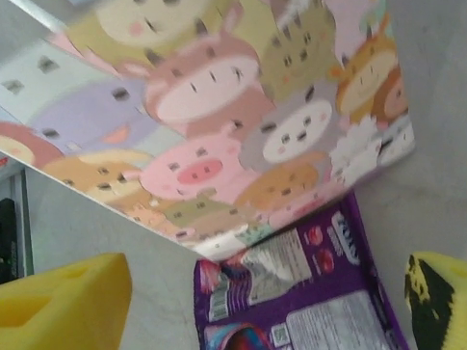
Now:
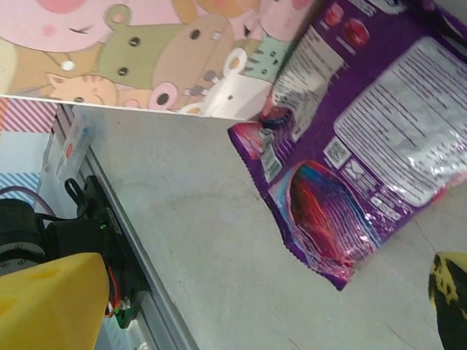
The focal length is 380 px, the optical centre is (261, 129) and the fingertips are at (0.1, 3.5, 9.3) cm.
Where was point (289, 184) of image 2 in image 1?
[230, 335]
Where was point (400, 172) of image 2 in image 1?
out of view
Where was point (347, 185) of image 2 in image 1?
out of view
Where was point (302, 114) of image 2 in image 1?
[261, 285]
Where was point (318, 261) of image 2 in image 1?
out of view
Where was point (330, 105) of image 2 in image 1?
[290, 300]
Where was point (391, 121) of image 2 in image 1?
[324, 334]
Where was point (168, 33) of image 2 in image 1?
[221, 207]
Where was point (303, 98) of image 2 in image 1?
[266, 274]
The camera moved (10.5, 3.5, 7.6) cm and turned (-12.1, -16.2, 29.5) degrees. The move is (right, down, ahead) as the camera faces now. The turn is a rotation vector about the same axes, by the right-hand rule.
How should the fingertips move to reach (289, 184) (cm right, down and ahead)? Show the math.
Same point in image 1: (230, 335)
Lens distortion: small
Without the rotation = (230, 335) rotated by (12.1, 16.2, -29.5) degrees = (416, 213)
Shift in x = 416 - 289 = 127 px
Pixels from centre = 416 - 261 = 155 px
Depth = (focal length · move right - pixels from centre · move ahead) / shift = (380 · 10.5 - 155 · 7.6) / 127 = (3990 - 1178) / 127 = 2812 / 127 = 22.1 cm
Right of the camera = (x - centre x) · depth / focal length = (289 - 261) · 22.1 / 380 = 1.6 cm
Down from the camera = (y - centre y) · depth / focal length = (184 - 129) · 22.1 / 380 = 3.2 cm
Offset = (right, down, depth) - fingertips = (1.6, 3.2, 22.1) - (0.1, 3.5, 9.3) = (1.5, -0.3, 12.8) cm
Is that point where the fingertips would close? no
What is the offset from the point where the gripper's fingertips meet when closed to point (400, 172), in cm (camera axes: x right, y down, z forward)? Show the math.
Same point in image 1: out of view, so can't triangulate
Depth by eye ≈ 17.3 cm
Right of the camera = (x - centre x) · depth / focal length = (400 - 261) · 17.3 / 380 = 6.3 cm
Down from the camera = (y - centre y) · depth / focal length = (172 - 129) · 17.3 / 380 = 2.0 cm
Offset = (right, down, depth) - fingertips = (6.3, 2.0, 17.3) - (0.1, 3.5, 9.3) = (6.2, -1.5, 8.0) cm
Is that point where the fingertips would close? no
